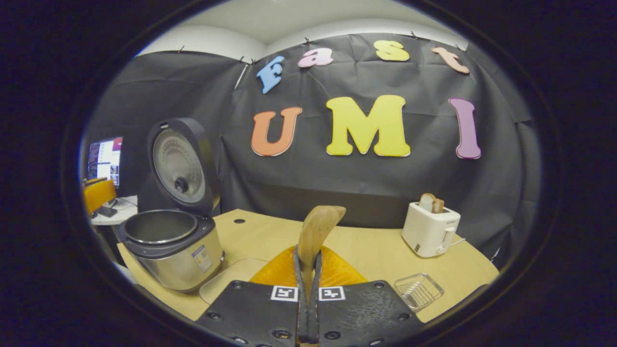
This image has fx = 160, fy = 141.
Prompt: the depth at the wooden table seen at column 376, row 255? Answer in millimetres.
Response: The wooden table seen at column 376, row 255 sits about 424 millimetres away.

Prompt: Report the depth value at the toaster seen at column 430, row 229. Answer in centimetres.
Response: The toaster seen at column 430, row 229 sits about 33.4 centimetres away.

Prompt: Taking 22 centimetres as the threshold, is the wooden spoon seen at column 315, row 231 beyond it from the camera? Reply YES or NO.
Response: NO

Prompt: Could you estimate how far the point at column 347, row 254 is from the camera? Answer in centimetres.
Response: It's roughly 44.8 centimetres from the lens.

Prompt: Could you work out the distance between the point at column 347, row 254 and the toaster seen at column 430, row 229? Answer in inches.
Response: 10.7 inches or so.

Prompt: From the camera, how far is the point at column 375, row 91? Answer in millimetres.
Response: It's roughly 566 millimetres from the lens.

